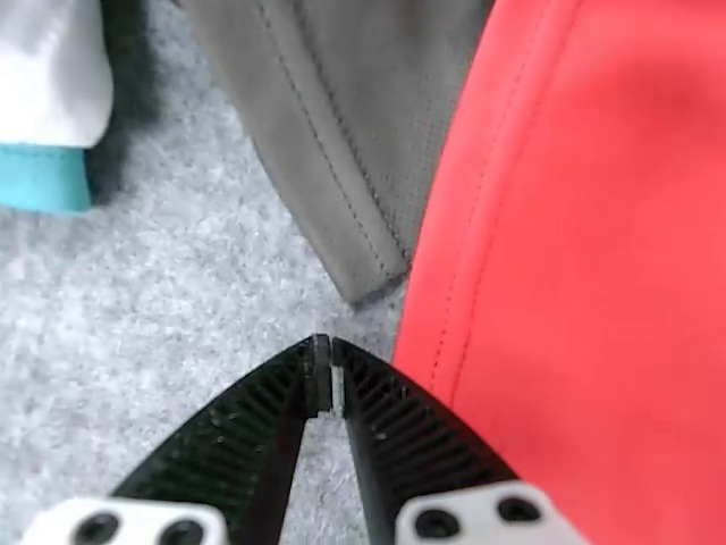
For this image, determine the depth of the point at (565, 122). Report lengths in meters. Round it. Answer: ~0.12 m
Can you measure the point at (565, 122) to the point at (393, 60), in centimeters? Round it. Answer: ~4 cm
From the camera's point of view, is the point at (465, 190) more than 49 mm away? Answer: Yes
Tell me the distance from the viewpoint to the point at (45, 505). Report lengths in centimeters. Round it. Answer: ~14 cm
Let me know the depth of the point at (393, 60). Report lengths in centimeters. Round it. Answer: ~12 cm
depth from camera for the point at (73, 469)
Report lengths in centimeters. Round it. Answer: ~14 cm
